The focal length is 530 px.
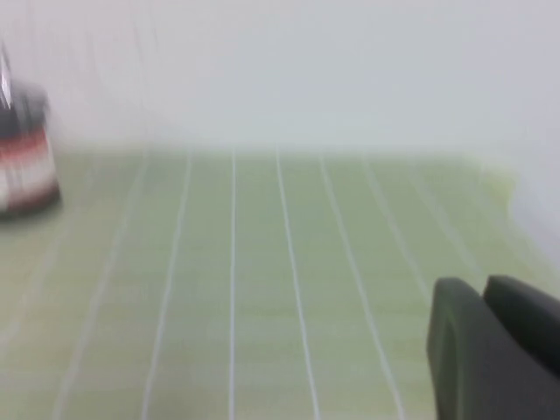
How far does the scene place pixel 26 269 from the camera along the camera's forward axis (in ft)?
1.357

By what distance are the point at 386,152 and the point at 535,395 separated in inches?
22.51

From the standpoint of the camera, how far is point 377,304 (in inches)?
15.54

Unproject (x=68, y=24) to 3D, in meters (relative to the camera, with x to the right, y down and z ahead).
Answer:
(-0.215, -0.203, 0.550)

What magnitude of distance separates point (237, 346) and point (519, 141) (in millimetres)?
451

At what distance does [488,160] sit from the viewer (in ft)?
2.014

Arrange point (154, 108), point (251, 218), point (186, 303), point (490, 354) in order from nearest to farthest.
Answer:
1. point (490, 354)
2. point (186, 303)
3. point (251, 218)
4. point (154, 108)

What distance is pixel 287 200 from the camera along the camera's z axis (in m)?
0.519

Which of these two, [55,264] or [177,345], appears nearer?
[177,345]

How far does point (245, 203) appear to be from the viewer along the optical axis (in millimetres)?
513

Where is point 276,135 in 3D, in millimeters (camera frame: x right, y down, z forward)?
(-3, -101, 619)

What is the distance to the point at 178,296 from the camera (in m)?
0.392

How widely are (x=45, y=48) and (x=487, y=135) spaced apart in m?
0.499

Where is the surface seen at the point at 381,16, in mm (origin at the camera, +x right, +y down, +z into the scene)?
(107, -212, 552)

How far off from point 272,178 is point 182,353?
0.257 meters

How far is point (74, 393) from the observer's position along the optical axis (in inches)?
12.39

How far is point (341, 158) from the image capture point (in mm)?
606

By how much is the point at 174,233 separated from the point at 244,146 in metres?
0.195

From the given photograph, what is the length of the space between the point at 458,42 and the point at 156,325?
0.429 meters

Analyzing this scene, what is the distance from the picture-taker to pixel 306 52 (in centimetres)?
56.9

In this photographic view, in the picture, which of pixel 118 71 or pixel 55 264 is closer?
pixel 55 264

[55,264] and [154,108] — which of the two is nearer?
[55,264]

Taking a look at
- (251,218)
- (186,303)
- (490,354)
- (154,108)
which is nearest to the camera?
(490,354)
